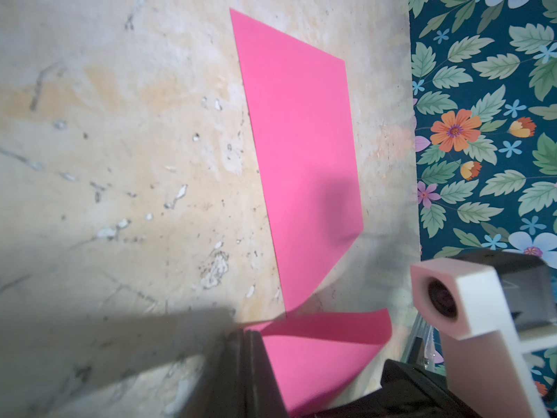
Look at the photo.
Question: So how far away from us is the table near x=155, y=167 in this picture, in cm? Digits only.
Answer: 7.3

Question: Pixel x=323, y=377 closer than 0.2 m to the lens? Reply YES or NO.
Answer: YES

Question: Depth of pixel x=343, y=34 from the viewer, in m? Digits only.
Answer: 0.223

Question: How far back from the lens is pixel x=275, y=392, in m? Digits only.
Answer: 0.065

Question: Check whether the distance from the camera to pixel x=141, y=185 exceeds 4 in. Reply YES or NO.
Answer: NO

